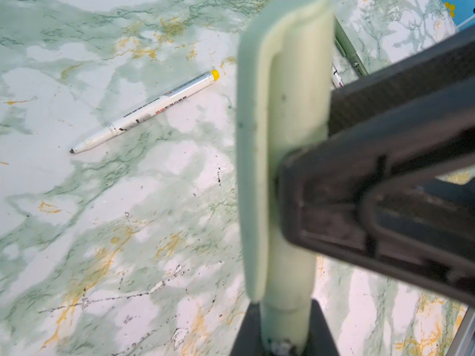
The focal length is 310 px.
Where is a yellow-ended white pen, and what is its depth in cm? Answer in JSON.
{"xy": [203, 81], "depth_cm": 27.3}
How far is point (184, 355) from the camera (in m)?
0.21
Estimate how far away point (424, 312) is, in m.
0.33
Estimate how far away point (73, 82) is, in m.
0.23
